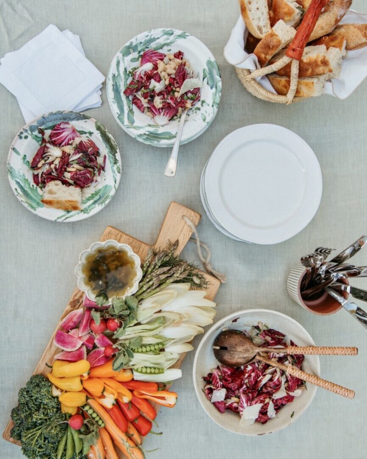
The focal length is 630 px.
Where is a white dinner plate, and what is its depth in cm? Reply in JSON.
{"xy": [263, 184], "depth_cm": 123.5}
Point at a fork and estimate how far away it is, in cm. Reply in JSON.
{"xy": [176, 145], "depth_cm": 120.6}
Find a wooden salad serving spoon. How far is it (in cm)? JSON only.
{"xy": [248, 352], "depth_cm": 123.3}
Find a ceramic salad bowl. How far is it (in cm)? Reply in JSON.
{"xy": [212, 363], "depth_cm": 126.9}
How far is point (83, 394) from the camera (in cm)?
118.0
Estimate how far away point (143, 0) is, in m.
1.29
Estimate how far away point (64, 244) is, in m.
1.28
